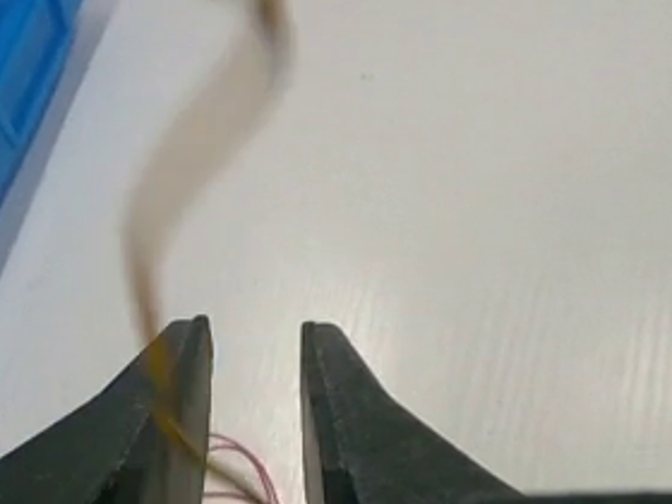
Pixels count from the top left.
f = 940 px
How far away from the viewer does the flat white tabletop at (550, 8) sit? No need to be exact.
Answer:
18 in
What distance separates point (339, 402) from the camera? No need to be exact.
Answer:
4 in
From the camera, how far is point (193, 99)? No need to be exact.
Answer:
17 in
